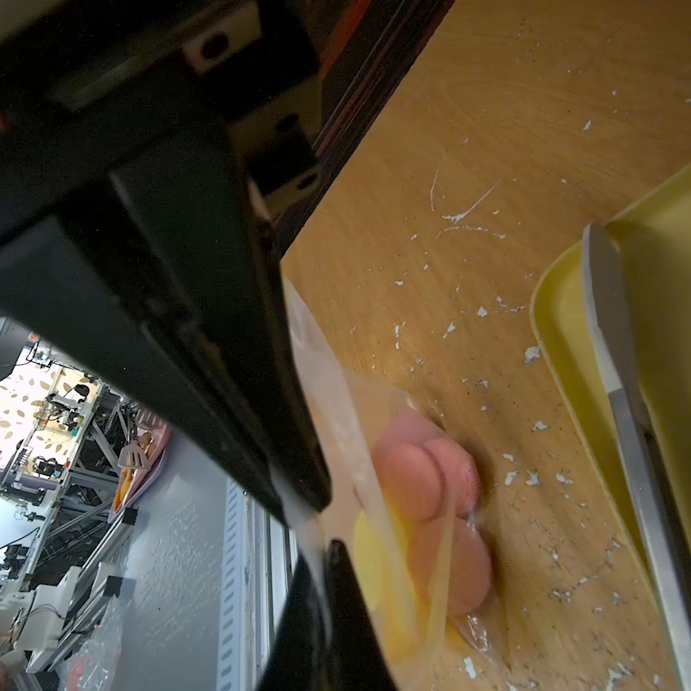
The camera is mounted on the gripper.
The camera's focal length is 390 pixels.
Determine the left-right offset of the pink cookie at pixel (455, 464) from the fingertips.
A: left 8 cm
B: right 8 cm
B
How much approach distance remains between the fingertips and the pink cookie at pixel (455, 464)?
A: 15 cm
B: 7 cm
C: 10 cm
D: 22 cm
C
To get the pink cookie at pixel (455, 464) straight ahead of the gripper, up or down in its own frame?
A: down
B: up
A
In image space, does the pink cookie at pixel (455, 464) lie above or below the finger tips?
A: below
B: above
B
